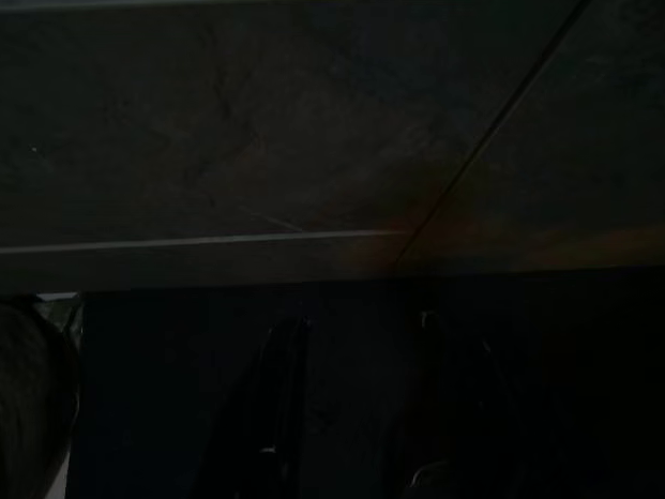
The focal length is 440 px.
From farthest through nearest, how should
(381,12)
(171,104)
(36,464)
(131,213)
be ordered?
(36,464)
(131,213)
(171,104)
(381,12)

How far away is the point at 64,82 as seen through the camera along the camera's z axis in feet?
0.445

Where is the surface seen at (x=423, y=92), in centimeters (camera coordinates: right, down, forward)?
(3.2, -5.5, 15.1)

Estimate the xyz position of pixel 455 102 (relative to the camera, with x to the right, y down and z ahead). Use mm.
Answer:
(46, -54, 158)

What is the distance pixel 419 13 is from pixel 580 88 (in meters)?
0.076

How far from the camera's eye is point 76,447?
1.883 feet

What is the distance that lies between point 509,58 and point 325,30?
0.196ft

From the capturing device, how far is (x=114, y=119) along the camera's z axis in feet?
0.518

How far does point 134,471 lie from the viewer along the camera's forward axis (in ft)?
1.878

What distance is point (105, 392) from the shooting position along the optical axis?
1.941ft

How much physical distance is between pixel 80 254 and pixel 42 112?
0.781ft

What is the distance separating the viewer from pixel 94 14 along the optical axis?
0.110m

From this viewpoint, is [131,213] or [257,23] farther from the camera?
[131,213]

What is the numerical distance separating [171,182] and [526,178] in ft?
0.624

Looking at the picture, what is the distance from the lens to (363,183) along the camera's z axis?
0.764 ft

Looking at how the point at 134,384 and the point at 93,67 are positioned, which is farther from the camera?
the point at 134,384

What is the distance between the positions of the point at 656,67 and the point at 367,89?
9.7 cm

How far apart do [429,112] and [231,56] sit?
3.01 inches

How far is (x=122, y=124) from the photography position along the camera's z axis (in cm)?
16.1

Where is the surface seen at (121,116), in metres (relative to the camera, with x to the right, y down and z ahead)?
(-0.076, -0.048, 0.156)

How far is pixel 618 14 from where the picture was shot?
0.119 meters

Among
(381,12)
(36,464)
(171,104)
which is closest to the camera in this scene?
(381,12)

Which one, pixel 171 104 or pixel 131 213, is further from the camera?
pixel 131 213
